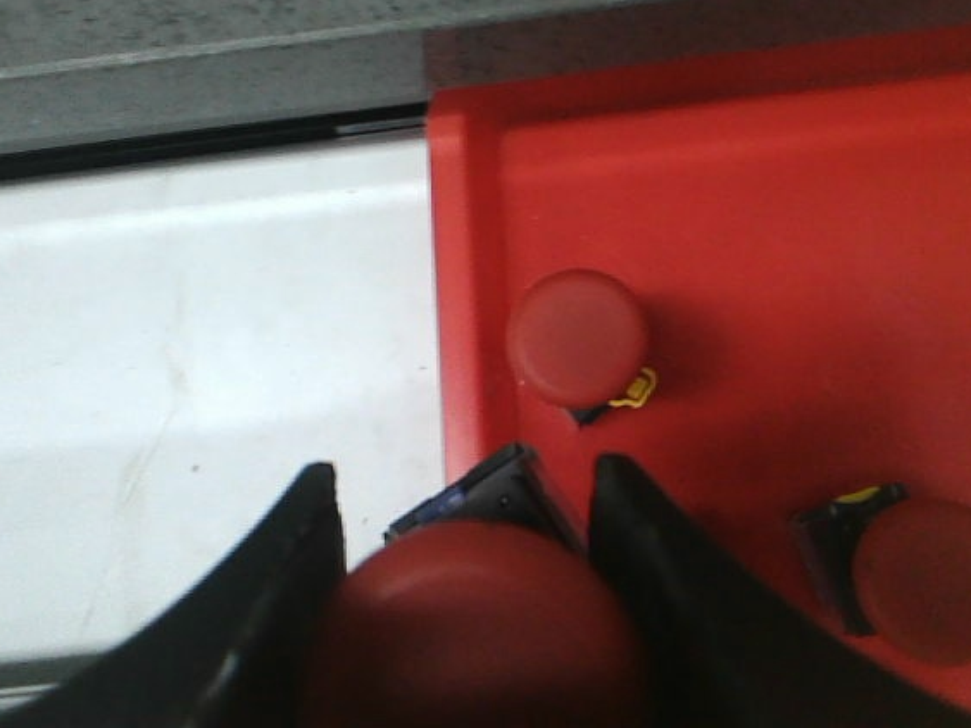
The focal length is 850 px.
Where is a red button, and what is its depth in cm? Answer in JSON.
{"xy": [478, 615], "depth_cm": 8.4}
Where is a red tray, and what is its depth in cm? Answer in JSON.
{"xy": [814, 194], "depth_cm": 30.4}
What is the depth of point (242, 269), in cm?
32.5
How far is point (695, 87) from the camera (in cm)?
29.9
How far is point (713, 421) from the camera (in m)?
0.288
